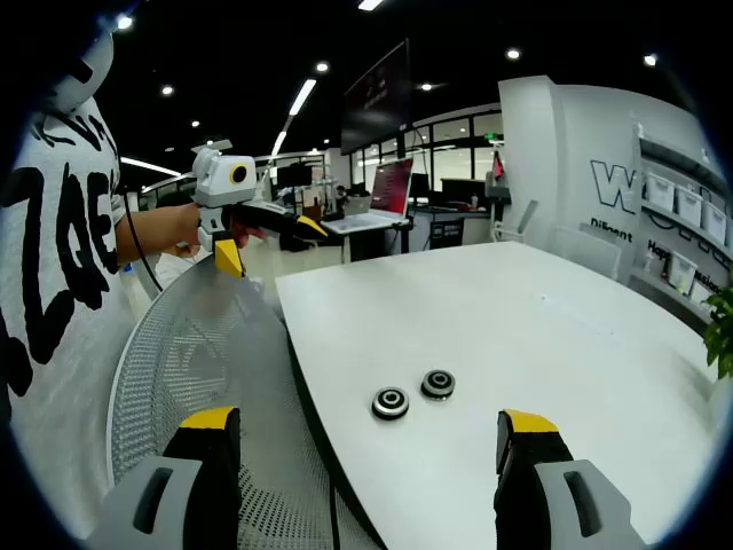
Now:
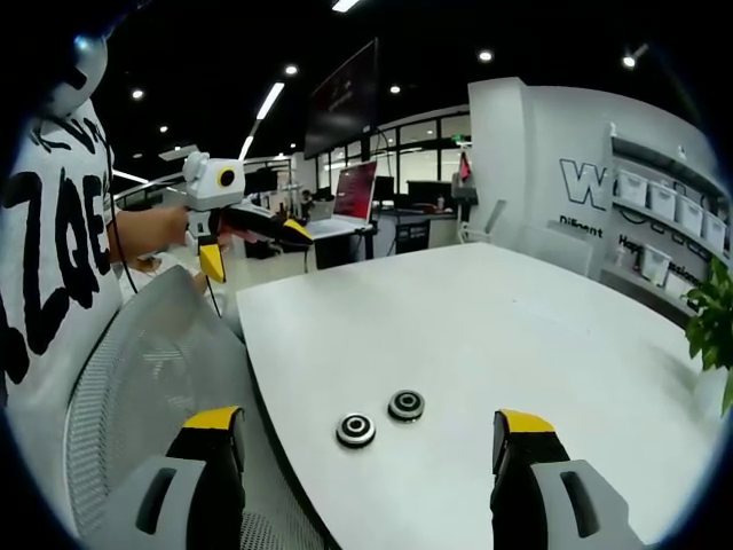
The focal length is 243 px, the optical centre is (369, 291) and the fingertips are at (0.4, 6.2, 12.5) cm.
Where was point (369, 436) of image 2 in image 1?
[402, 409]
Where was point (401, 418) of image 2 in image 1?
[433, 395]
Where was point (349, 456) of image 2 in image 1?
[383, 427]
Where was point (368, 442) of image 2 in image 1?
[401, 415]
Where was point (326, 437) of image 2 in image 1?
[363, 407]
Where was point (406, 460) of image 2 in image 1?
[436, 435]
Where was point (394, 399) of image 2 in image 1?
[427, 377]
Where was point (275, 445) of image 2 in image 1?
[311, 416]
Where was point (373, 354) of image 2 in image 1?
[408, 337]
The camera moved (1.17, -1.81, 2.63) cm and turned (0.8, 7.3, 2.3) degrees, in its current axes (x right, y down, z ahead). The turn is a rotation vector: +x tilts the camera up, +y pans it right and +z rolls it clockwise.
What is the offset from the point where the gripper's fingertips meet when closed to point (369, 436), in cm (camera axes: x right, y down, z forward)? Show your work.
Same point in image 1: (402, 409)
Lens distortion: too large to triangulate
Depth ~ 22.3 cm
Right of the camera ~ 0.0 cm
Down from the camera ~ 15.2 cm
Offset = (right, down, depth) - fingertips = (0.0, 15.2, 22.3) - (0.4, 6.2, 12.5) = (-0.4, 9.0, 9.8) cm
Between the fingers? no
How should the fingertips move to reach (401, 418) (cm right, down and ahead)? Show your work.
Same point in image 1: (433, 395)
Lens distortion: too large to triangulate
Depth ~ 25.2 cm
Right of the camera ~ 3.7 cm
Down from the camera ~ 14.7 cm
Offset = (right, down, depth) - fingertips = (3.7, 14.7, 25.2) - (0.4, 6.2, 12.5) = (3.3, 8.5, 12.7) cm
Between the fingers? no
